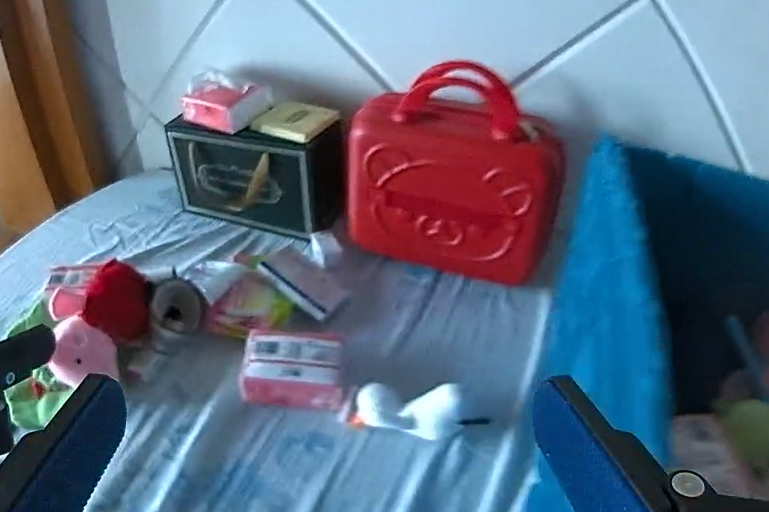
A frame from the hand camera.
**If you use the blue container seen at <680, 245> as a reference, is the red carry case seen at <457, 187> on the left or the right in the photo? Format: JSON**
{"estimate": "left"}

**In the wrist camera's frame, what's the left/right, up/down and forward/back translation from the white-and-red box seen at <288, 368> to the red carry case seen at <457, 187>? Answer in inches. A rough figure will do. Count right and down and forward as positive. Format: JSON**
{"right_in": 8, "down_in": -8, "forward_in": 3}

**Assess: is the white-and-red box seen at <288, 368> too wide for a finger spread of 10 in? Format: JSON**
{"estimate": false}

